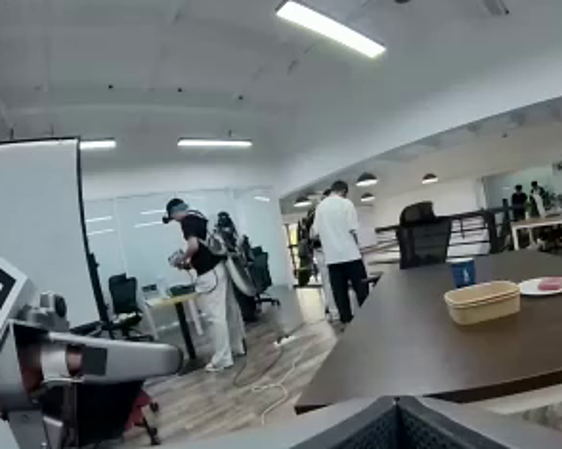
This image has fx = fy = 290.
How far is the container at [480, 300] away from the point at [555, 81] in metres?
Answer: I'd say 3.45 meters.
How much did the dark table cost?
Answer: The photo doesn't show what the table cost, so I can't tell.
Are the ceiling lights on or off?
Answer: They are on.
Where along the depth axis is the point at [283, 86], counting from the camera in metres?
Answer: 4.71 meters.
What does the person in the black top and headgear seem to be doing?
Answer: Standing at a table, handling something.
